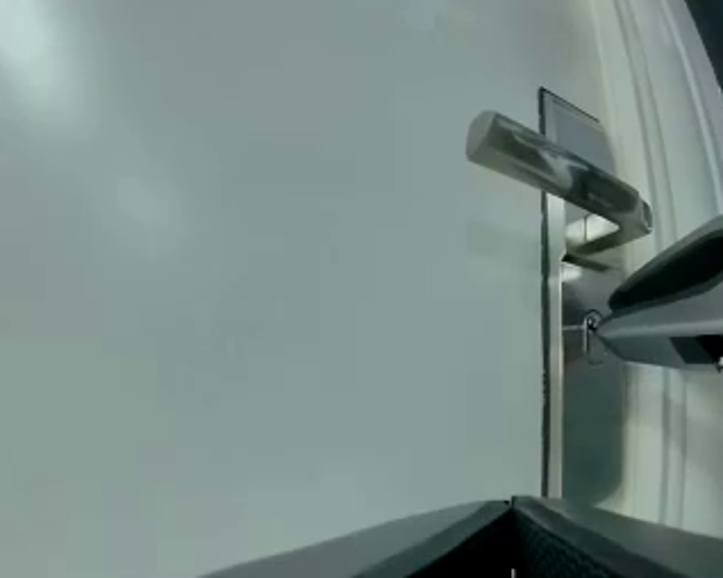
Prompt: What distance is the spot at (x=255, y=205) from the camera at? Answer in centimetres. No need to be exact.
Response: 18cm

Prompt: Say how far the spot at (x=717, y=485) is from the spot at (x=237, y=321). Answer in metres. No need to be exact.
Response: 0.35m

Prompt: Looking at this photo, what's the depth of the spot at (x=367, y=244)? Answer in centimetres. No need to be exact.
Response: 18cm

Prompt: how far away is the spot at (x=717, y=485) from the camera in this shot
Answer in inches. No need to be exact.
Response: 6in

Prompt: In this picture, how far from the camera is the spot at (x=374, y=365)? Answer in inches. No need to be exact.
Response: 7in

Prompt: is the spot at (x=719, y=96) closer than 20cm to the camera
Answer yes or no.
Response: No

